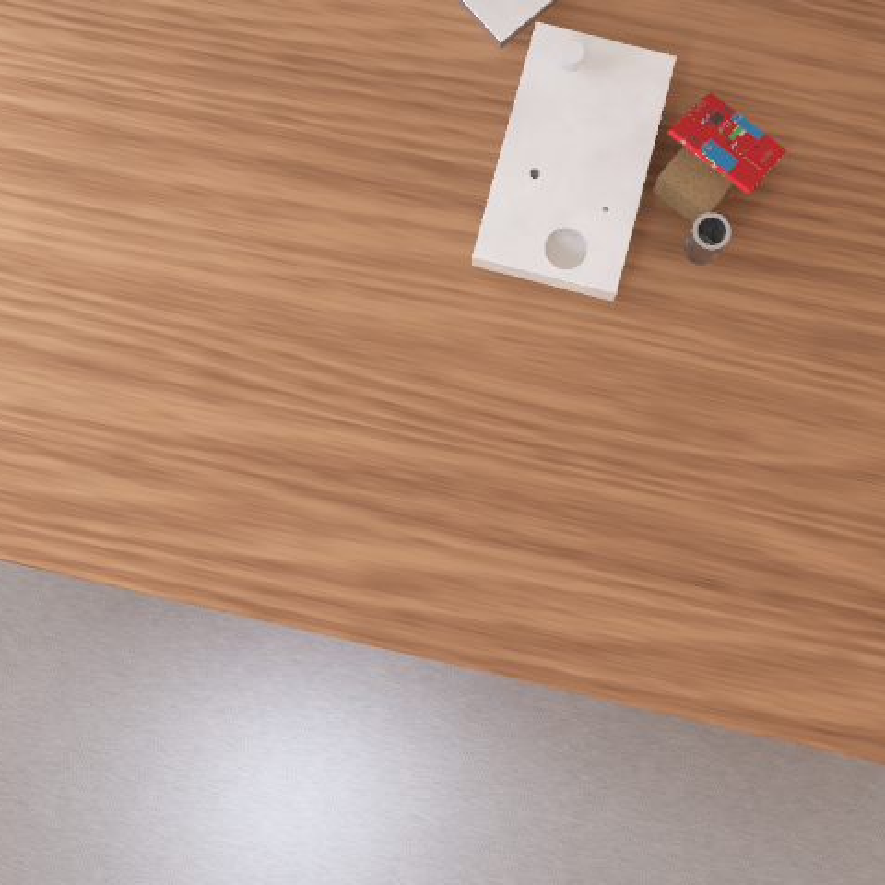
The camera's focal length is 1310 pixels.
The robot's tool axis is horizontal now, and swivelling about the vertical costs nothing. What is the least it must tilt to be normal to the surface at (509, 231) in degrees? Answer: About 90°.
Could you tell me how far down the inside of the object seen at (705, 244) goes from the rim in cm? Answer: About 4.3 centimetres.
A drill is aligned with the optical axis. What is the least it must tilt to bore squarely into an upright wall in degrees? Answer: About 82°.
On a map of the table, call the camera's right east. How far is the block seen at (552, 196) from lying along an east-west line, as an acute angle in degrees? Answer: About 75°.
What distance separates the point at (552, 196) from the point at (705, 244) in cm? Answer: About 12.9 centimetres.
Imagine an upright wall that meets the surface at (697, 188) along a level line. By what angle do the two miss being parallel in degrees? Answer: About 89°.
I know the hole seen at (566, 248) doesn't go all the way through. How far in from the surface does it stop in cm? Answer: About 1.8 centimetres.
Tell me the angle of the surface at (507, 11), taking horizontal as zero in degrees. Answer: About 0°.
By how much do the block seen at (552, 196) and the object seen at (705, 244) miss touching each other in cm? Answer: About 4.4 centimetres.
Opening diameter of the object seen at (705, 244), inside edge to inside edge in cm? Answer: About 2.3 centimetres.
